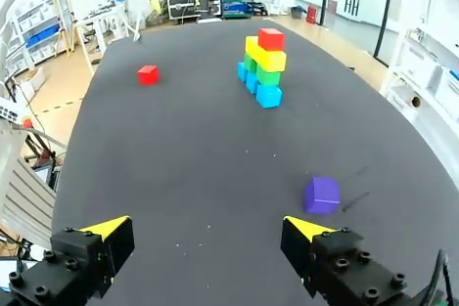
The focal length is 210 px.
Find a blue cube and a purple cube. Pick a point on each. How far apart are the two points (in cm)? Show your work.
Blue cube: at (268, 95), depth ≈ 31.6 cm
Purple cube: at (322, 194), depth ≈ 18.6 cm
Offset across the image ≈ 13.3 cm
Depth offset = 31.6 - 18.6 = 13.0 cm
Total distance = √(offset across the image² + depth offset²) = √(13.3² + 13.0²) = 18.6 cm
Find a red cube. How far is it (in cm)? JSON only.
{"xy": [270, 37], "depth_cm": 26.9}
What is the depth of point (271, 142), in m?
0.279
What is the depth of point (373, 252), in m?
0.159
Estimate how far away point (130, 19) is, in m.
3.110
